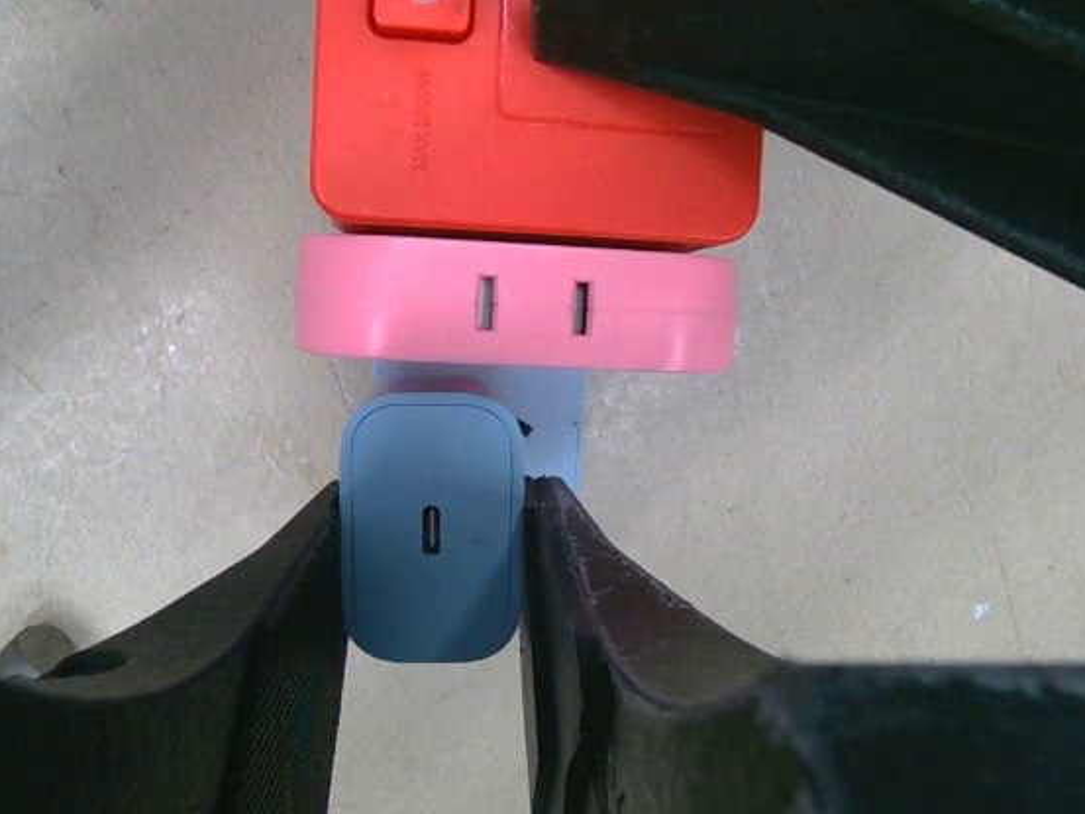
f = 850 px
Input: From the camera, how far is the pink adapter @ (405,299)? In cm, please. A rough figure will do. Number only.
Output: 10
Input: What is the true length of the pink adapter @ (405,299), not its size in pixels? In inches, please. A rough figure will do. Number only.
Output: 2
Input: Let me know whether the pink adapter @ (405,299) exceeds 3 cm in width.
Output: no
